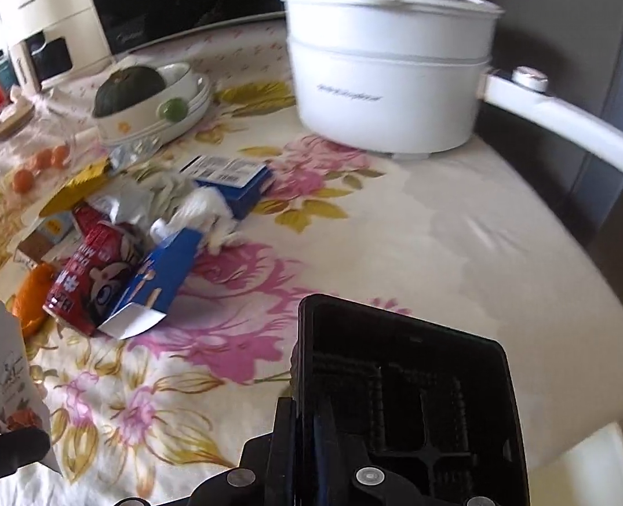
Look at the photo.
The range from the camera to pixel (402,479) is 2.8 inches.
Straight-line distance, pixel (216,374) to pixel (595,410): 10.4 inches.
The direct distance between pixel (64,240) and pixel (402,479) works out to 14.5 inches.
